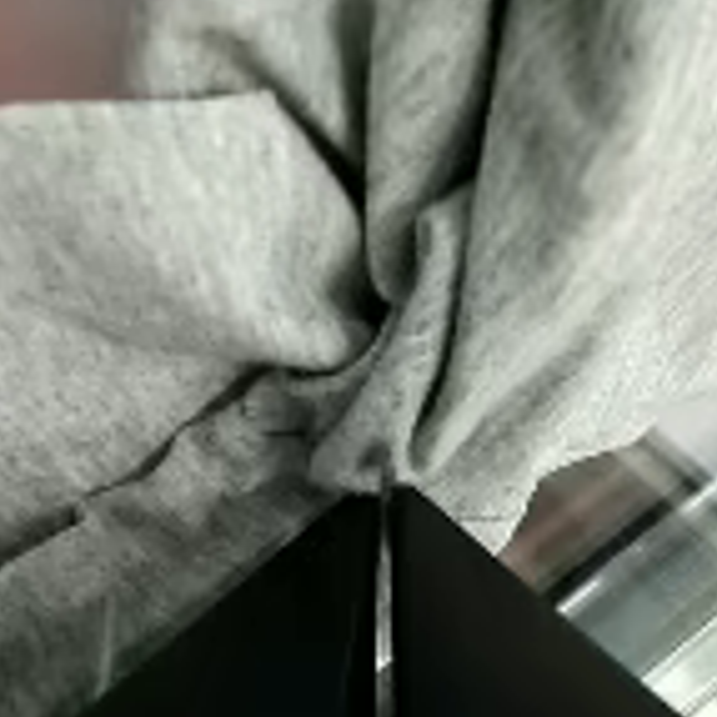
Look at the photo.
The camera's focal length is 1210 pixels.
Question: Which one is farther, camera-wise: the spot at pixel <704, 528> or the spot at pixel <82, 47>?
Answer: The spot at pixel <704, 528>.

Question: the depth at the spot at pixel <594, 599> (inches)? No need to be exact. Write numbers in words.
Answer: Eleven inches.

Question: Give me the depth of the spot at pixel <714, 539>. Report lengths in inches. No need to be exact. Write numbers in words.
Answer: Twelve inches.

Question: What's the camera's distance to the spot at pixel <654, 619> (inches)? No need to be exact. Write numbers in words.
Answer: Twelve inches.

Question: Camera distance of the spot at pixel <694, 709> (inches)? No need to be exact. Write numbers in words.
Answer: Fourteen inches.

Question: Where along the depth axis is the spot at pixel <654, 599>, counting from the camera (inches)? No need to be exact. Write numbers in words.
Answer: Twelve inches.

